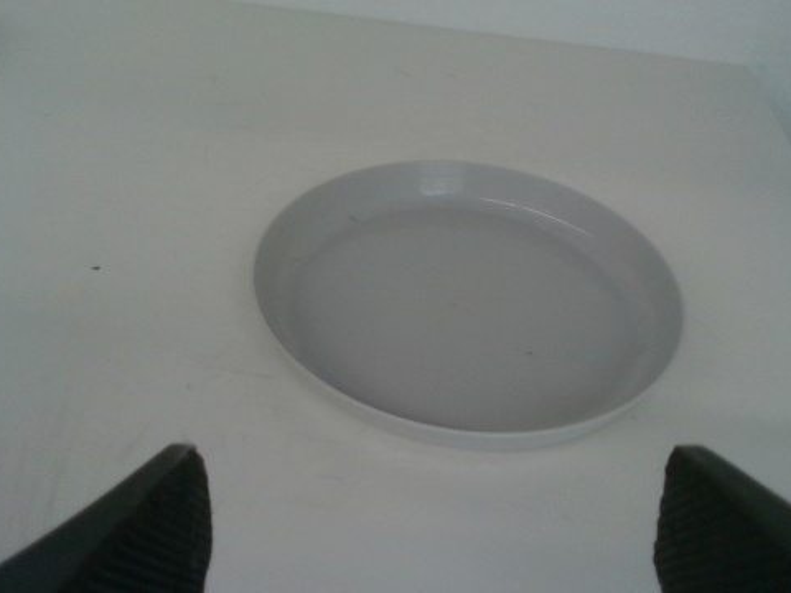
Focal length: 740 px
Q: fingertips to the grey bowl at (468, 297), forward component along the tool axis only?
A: 212 mm
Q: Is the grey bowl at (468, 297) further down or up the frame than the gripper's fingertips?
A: up
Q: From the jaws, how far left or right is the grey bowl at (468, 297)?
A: 25 mm right
